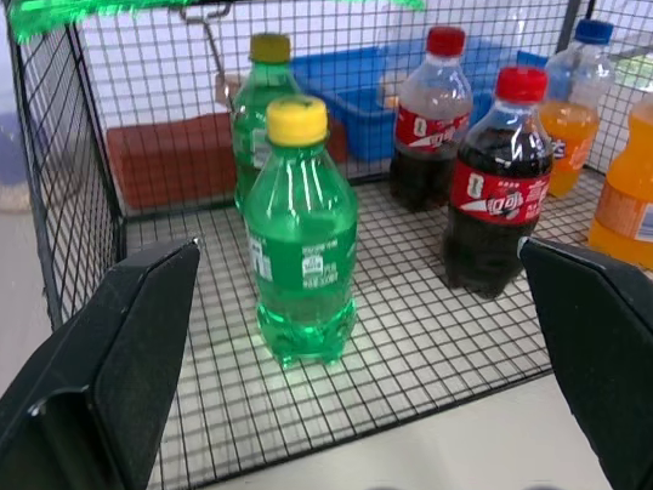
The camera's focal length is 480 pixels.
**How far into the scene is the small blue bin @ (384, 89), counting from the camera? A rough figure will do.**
About 54 centimeters.

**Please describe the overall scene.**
Several plastic bottles of green, dark brown and orange appearance stand on a black wire mesh rack above a pale surface. A blue container and a reddish-brown object are visible behind the mesh, and green fringe hangs along the top edge. Two black gripper fingers extend into the view from the left and right.

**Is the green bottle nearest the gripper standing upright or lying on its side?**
The green bottle nearest the gripper is standing upright.

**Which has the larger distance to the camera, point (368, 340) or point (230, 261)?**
Point (230, 261).

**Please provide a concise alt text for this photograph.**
Bottled soft drinks stand on a black wire rack in front of a robotic gripper.

